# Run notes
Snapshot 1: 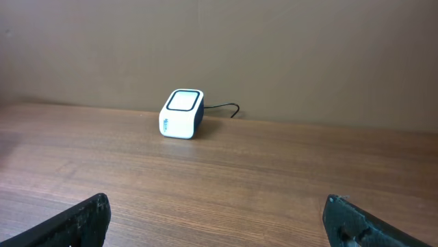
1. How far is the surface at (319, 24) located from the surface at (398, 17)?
6.0 inches
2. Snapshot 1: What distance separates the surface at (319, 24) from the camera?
19.8 inches
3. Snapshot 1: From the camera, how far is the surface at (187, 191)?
14.6 inches
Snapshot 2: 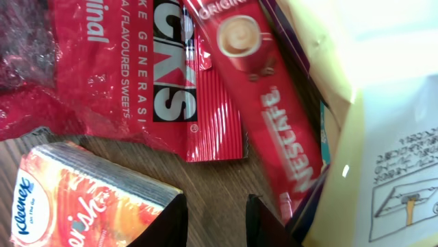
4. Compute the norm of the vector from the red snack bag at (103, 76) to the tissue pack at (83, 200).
2.3 inches
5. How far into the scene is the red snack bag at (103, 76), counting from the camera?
3.4 inches
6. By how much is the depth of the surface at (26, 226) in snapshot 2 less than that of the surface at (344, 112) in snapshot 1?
18.2 inches
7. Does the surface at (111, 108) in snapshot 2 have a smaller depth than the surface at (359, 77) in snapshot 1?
yes
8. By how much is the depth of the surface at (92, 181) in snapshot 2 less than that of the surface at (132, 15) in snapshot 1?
19.5 inches
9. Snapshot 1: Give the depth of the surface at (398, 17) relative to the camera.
18.2 inches
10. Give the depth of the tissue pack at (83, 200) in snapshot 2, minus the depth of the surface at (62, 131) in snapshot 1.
-19.0 inches
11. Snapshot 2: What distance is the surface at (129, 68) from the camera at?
3.5 inches
